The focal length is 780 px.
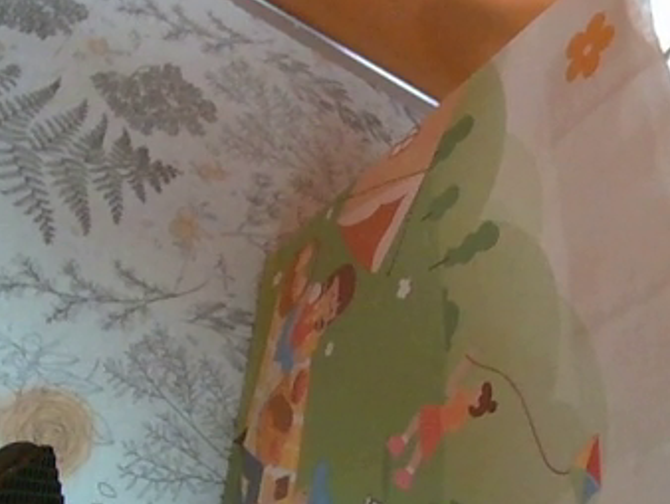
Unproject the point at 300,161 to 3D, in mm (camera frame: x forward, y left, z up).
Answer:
(500, 22, 59)

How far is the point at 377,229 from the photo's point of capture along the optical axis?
13.35 inches

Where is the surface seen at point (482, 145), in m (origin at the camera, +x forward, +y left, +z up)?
(0.292, -0.057, 0.041)

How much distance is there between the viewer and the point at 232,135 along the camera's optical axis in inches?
18.83

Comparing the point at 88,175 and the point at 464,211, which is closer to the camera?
the point at 464,211

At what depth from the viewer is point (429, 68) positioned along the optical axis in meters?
0.62

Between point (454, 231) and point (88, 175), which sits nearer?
point (454, 231)

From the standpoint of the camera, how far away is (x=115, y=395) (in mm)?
369

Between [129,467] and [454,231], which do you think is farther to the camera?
[129,467]

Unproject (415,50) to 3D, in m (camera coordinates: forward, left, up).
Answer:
(0.604, -0.064, 0.160)

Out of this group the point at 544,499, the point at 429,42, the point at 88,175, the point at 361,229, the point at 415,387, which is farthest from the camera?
the point at 429,42

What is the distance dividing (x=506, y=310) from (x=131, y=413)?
0.20 meters

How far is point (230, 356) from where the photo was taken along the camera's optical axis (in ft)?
1.35

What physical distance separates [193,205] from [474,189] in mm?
203

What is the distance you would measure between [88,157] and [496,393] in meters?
0.27

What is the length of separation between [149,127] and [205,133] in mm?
35

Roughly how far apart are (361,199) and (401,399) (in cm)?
12.1

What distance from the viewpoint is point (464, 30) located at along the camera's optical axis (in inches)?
23.00

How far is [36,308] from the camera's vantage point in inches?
14.47

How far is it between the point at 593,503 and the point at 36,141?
12.91 inches

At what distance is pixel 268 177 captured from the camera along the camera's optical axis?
0.48 metres

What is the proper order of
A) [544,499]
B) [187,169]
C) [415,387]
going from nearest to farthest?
[544,499] < [415,387] < [187,169]

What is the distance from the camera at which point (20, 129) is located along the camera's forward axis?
40.4cm
